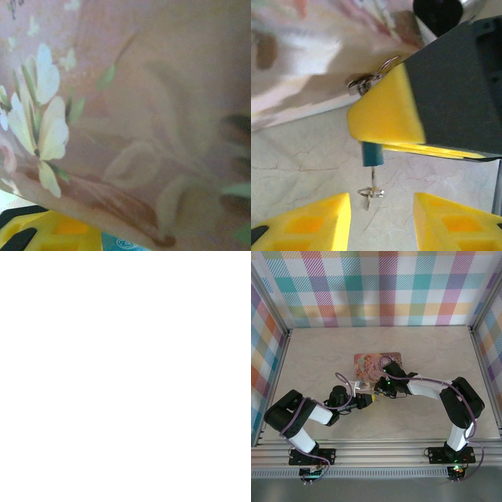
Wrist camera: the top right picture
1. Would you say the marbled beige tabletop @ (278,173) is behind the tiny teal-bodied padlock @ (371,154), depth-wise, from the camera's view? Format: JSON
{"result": true}
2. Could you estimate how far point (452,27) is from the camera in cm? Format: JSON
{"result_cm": 13.4}
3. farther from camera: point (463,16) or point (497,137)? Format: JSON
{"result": "point (463,16)"}
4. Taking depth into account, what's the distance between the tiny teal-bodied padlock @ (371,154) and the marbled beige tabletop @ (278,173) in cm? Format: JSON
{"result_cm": 6.1}
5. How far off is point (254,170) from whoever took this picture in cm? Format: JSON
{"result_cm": 11.3}
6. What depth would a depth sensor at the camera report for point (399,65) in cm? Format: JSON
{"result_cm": 8.6}
